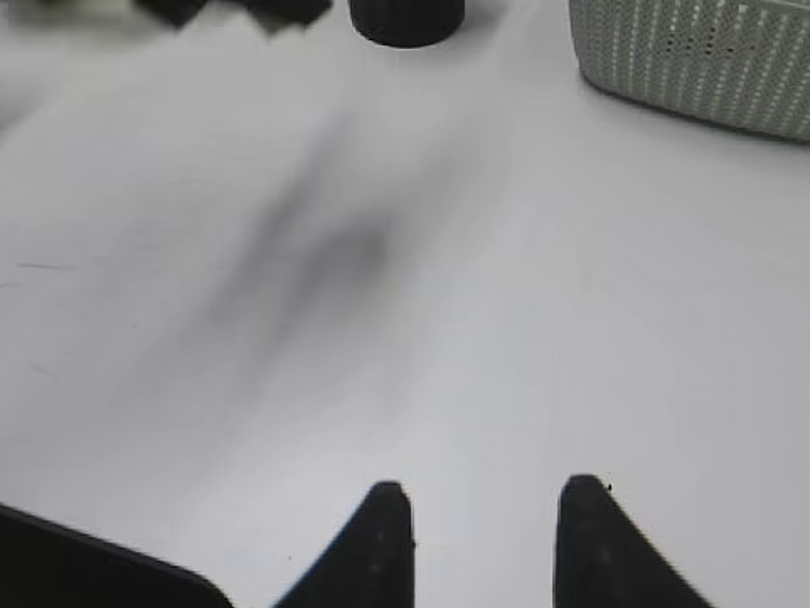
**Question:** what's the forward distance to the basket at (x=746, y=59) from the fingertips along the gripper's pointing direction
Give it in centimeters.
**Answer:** 36.1 centimeters

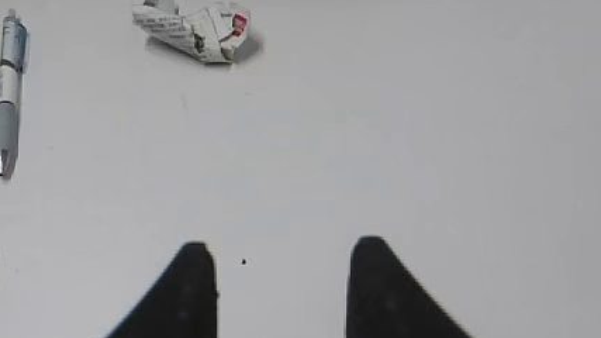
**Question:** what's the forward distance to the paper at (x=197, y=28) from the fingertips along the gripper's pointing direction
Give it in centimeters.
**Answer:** 33.5 centimeters

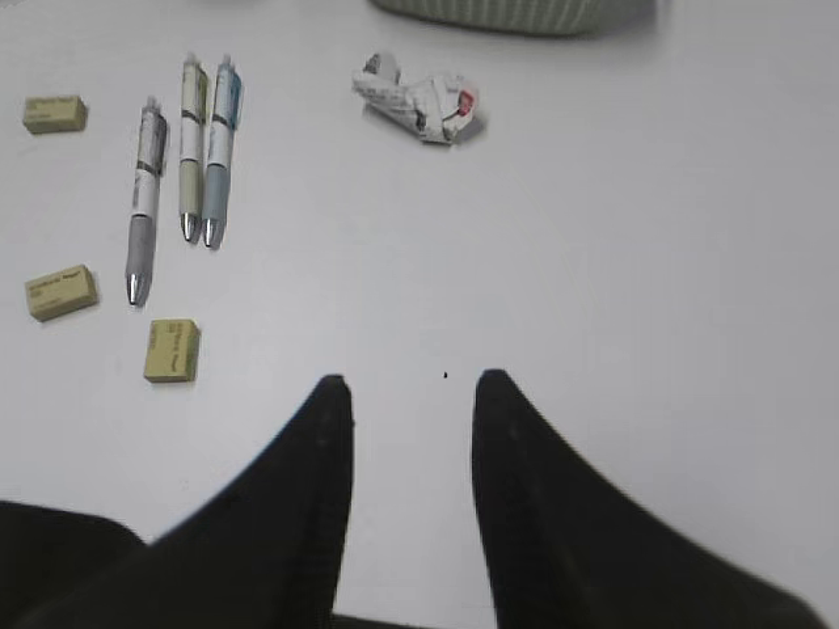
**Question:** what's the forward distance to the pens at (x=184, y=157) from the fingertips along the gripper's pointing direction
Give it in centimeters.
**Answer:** 27.7 centimeters

